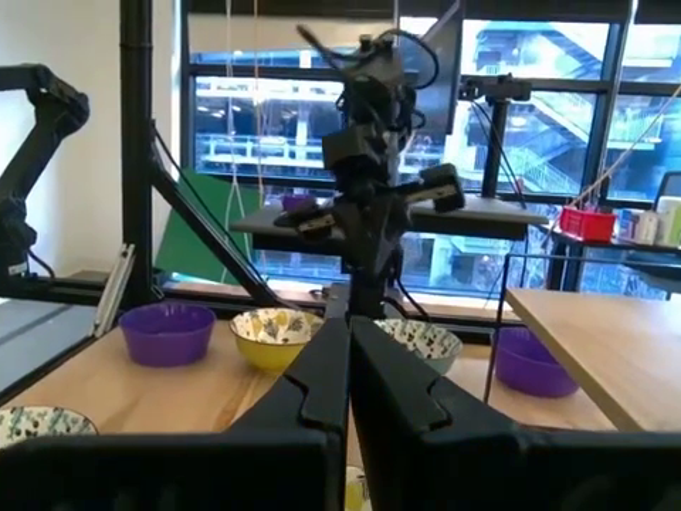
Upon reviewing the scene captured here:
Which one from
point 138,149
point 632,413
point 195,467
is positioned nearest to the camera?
point 195,467

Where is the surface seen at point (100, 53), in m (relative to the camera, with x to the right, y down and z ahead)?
(-1.639, -1.377, 2.984)

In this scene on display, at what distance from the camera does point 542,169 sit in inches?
136.04

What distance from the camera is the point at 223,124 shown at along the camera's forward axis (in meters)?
3.31

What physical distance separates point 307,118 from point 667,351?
125.06 inches

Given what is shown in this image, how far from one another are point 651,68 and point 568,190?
97.3 cm

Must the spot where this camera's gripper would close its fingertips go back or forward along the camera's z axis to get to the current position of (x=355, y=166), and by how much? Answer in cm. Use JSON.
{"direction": "forward", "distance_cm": 35.6}

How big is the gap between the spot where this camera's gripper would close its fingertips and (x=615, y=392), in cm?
22.3

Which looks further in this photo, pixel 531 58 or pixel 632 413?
pixel 531 58

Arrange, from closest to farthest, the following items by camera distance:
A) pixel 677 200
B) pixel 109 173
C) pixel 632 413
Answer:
pixel 632 413 < pixel 677 200 < pixel 109 173

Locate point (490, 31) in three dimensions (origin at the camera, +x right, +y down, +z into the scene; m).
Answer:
(1.061, -1.599, 3.346)

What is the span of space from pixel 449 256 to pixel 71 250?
108.09 inches

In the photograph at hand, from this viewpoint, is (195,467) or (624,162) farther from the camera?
(624,162)

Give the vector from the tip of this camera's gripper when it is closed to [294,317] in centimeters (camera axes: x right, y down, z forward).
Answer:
(-6.7, 6.6, 52.1)

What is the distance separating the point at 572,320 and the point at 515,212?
3.009 feet

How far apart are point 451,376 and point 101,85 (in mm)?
3302

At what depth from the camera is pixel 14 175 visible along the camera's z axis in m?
0.71

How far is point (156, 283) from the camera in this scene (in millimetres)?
737

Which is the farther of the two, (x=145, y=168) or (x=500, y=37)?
(x=500, y=37)

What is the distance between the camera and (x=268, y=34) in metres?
3.17

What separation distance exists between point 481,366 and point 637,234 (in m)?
2.17

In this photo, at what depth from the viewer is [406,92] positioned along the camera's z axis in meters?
0.51

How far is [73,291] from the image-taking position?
72.6cm

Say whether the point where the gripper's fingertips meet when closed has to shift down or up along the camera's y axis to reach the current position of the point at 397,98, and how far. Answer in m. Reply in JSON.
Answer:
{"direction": "up", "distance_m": 0.187}

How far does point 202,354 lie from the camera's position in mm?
572

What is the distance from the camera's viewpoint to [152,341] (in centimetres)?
53.1

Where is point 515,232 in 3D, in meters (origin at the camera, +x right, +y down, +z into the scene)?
(0.440, -0.060, 1.196)
